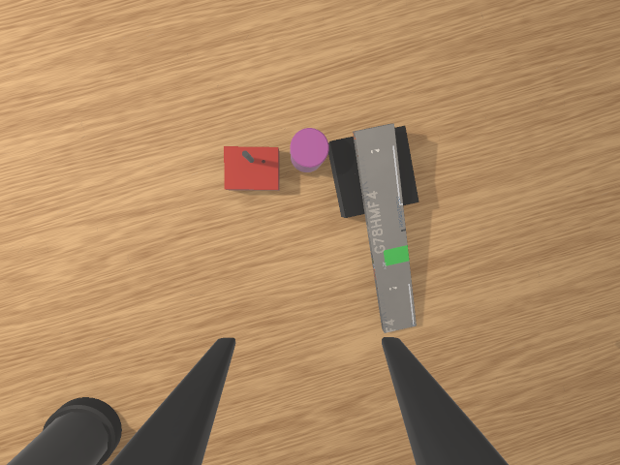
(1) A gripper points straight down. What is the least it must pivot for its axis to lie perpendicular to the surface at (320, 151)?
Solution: ~0 deg
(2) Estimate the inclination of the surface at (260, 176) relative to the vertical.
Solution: ~90 deg
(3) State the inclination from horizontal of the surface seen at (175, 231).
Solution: ~0 deg
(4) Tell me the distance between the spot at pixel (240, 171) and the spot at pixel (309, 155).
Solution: ~89 millimetres
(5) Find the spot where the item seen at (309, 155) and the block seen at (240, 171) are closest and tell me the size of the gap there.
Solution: ~14 millimetres
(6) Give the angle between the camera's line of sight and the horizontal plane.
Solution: ~84 deg
